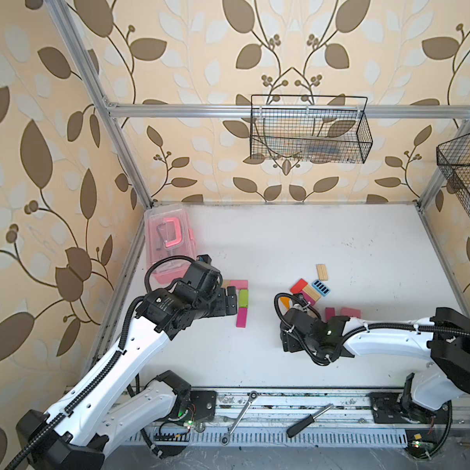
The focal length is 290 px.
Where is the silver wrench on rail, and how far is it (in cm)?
(253, 396), 77.3 cm
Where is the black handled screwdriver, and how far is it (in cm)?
(310, 420), 72.6 cm
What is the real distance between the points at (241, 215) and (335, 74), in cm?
62.2
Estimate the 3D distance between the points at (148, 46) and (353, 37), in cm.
57.0
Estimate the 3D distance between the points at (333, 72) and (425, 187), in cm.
63.5
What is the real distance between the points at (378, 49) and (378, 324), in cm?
74.3
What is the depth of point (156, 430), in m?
0.729
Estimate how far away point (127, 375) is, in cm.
44.3
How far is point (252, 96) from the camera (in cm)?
87.9
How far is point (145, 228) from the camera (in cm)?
100.5
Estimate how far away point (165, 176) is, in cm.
116.4
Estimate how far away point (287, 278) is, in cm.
99.9
